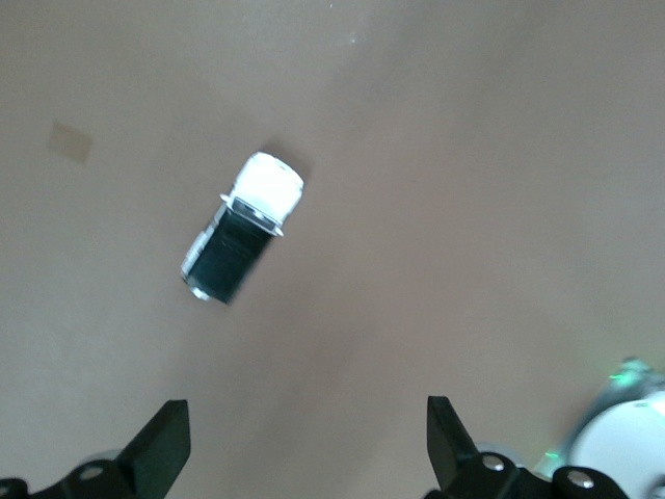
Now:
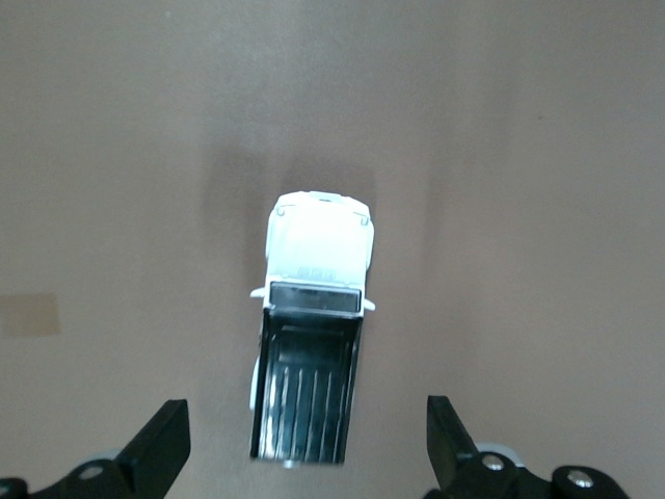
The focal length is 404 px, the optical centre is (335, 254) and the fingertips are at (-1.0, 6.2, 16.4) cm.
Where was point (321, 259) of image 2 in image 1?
[266, 197]
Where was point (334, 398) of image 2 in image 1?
[239, 269]
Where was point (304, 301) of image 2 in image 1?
[248, 214]
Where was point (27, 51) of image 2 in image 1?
out of view
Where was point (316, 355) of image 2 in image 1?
[242, 243]
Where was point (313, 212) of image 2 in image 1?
[273, 171]
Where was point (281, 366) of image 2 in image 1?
[221, 240]
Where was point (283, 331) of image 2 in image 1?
[230, 223]
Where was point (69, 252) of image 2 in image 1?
[115, 118]
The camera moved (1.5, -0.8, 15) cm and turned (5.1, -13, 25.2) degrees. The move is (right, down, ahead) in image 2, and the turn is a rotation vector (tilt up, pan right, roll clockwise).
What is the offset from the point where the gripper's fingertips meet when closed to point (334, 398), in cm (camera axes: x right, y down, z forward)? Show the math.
Same point in image 1: (239, 269)
Lens distortion: small
Corrected for the turn = (239, 269) rotated by (-5.1, 13, -25.2) degrees = (352, 323)
Parallax in y = 323 - 398 = -75 px
Pixels from centre = 323 - 254 = 69 px
Depth = (focal length * move down - pixels from centre * move ahead) / parallax = (404 * (-0.8) - 69 * 15) / (-75) = (-323.2 - 1035) / (-75) = -1358.2 / (-75) = 18.1 cm
Right of the camera = (x - centre x) * depth / focal length = (334 - 335) * 18.1 / 404 = 0.0 cm
Down from the camera = (y - centre y) * depth / focal length = (398 - 254) * 18.1 / 404 = 6.5 cm
Offset = (right, down, depth) - fingertips = (0.0, 6.5, 18.1) - (-1.0, 6.2, 16.4) = (1.0, 0.3, 1.7) cm
Between the fingers? no
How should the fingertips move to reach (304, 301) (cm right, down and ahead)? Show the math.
Same point in image 1: (248, 214)
Lens distortion: small
Corrected for the turn = (248, 214) rotated by (-5.1, 13, -25.2) degrees = (337, 270)
Parallax in x = 337 - 304 = 33 px
Pixels from centre = 337 - 335 = 2 px
Depth = (focal length * move right - pixels from centre * move ahead) / parallax = (404 * 1.5 - 2 * 15) / 33 = (606 - 30) / 33 = 576 / 33 = 17.5 cm
Right of the camera = (x - centre x) * depth / focal length = (304 - 335) * 17.5 / 404 = -1.3 cm
Down from the camera = (y - centre y) * depth / focal length = (301 - 254) * 17.5 / 404 = 2.0 cm
Offset = (right, down, depth) - fingertips = (-1.3, 2.0, 17.5) - (-1.0, 6.2, 16.4) = (-0.3, -4.2, 1.1) cm
Between the fingers? no
